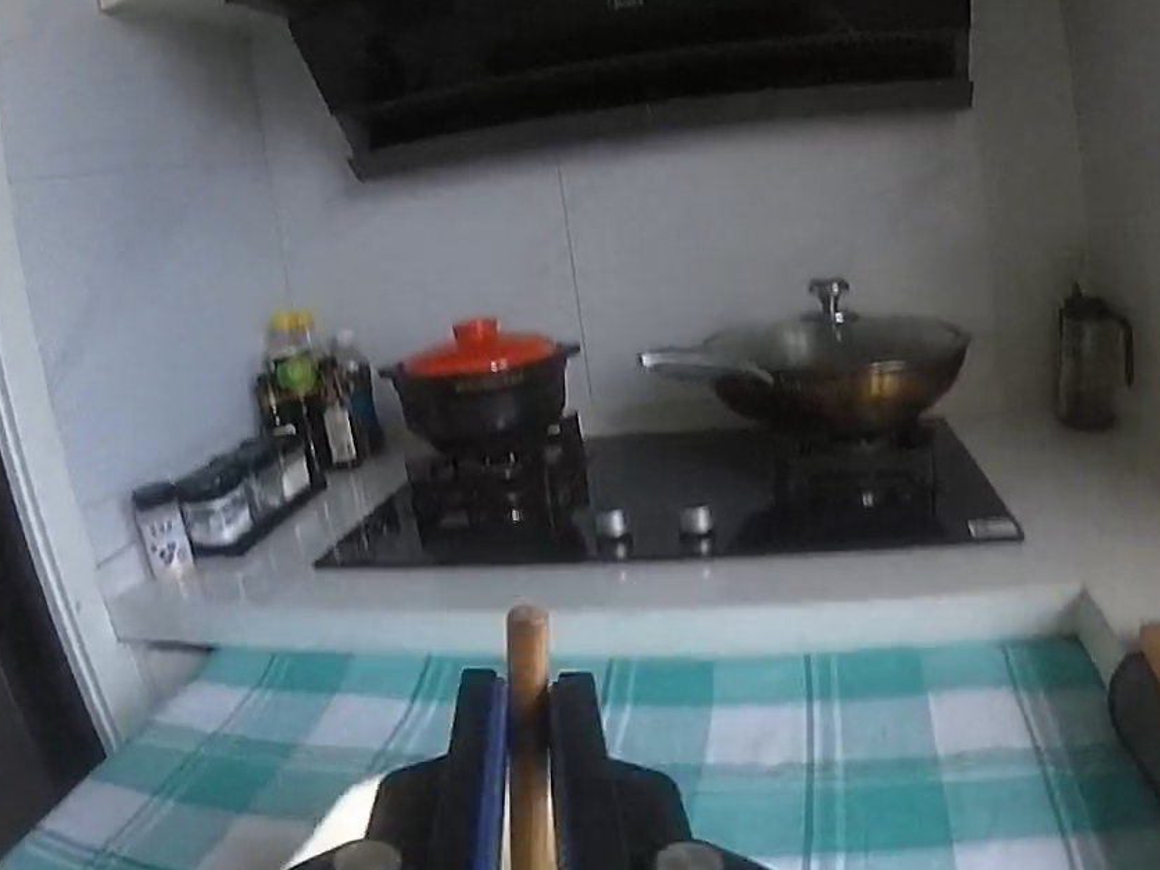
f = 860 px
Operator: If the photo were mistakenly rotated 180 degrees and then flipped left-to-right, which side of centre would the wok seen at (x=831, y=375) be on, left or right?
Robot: right
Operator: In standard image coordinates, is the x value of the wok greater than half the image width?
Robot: yes
